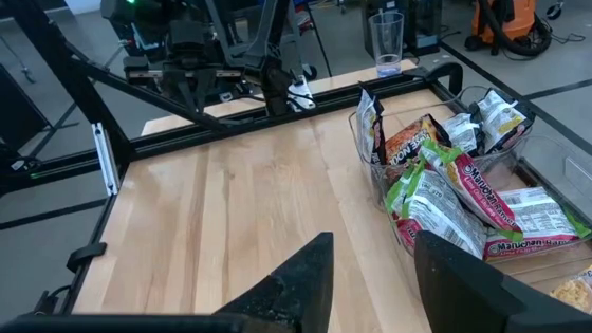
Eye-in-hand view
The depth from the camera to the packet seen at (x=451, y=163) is 15.2 inches.
